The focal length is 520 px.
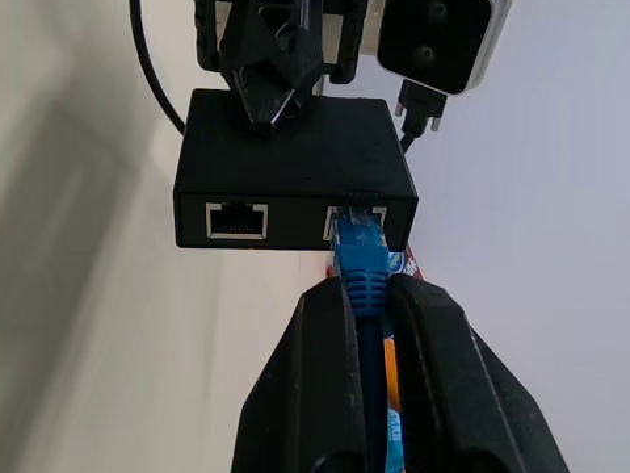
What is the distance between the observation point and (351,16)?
0.580 ft

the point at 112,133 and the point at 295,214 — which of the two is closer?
the point at 295,214

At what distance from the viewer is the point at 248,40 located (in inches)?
5.71

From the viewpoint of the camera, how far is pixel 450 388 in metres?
0.064

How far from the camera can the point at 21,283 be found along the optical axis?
0.585ft

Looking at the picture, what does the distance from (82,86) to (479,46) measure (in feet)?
0.579

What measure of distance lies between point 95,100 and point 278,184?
165 millimetres

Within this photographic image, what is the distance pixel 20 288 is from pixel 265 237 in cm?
10.3

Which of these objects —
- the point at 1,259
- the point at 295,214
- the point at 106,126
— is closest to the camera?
the point at 295,214

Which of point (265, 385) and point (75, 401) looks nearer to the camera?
point (265, 385)

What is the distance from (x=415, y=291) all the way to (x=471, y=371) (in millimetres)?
21

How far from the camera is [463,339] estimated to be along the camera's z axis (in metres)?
0.071

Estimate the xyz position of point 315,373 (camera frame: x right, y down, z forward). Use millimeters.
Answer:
(0, 18, 66)

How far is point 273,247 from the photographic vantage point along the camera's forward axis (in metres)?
0.131

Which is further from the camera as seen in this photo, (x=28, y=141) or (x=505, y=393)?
(x=28, y=141)

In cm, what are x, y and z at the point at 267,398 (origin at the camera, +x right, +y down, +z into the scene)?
(-0.6, 2.2, 6.8)

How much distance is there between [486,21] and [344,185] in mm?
99

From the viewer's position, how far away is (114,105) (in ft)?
0.870

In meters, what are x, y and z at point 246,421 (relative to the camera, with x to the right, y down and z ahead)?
(-0.009, 0.024, 0.067)

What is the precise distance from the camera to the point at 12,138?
0.189 metres

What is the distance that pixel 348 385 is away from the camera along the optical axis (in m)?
0.065

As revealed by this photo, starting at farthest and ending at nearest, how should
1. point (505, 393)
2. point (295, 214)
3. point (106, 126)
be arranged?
point (106, 126)
point (295, 214)
point (505, 393)

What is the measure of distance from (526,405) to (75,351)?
18.2 centimetres
